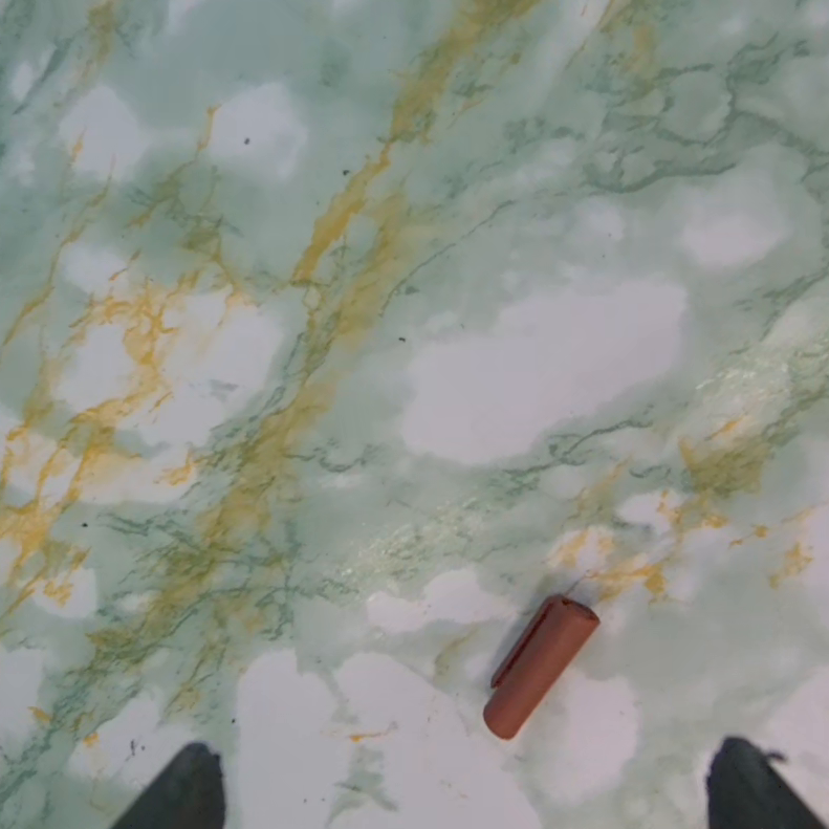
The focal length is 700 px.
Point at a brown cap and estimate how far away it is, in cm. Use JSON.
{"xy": [541, 667], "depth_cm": 18.9}
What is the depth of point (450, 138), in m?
0.195
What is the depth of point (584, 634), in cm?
18.6
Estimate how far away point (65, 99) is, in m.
0.226
